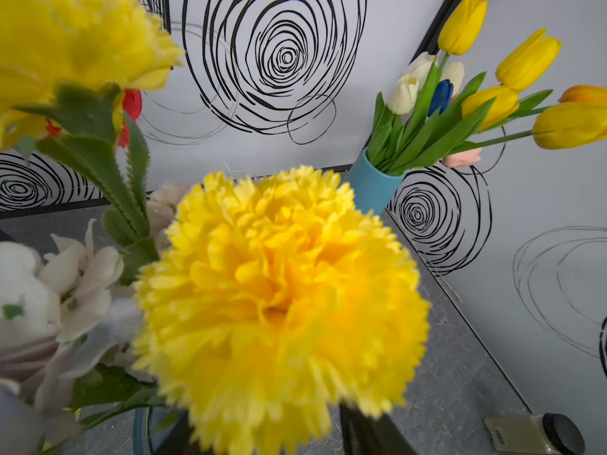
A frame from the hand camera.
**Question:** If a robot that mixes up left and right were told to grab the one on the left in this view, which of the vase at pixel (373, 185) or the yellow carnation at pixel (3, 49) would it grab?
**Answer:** the vase

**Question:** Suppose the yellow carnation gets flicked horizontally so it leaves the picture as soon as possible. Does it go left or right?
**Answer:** left

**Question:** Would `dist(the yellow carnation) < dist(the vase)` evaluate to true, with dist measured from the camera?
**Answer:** yes

